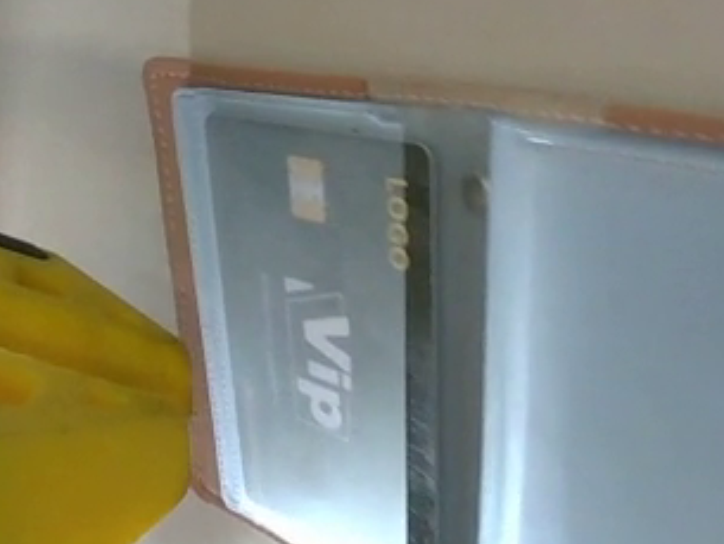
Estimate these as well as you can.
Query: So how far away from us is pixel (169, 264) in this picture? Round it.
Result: 8 in
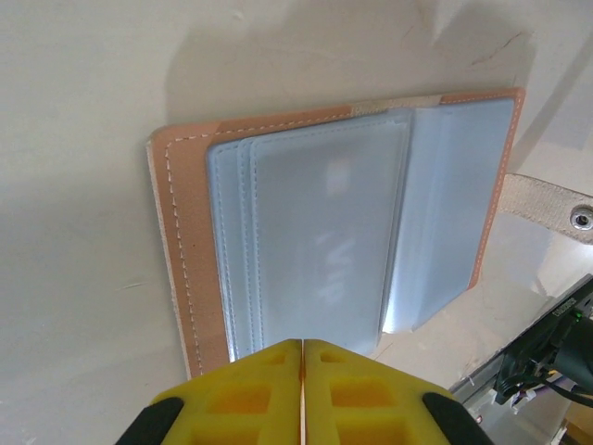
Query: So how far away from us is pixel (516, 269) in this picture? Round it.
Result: 10 in
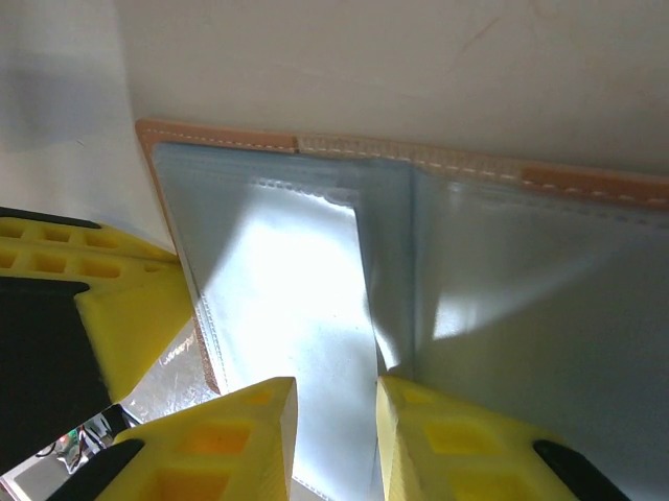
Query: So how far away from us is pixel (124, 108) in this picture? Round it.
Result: 5 in
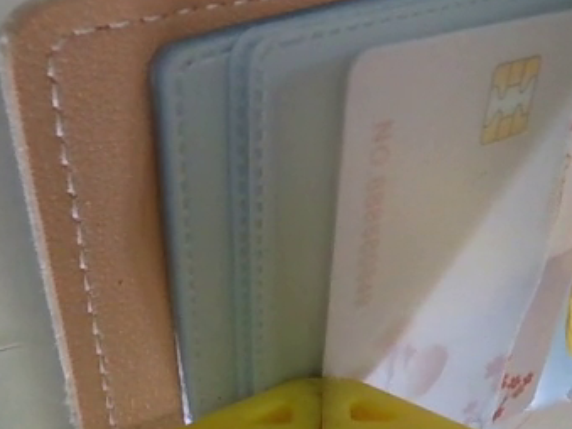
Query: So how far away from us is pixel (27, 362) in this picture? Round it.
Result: 3 in
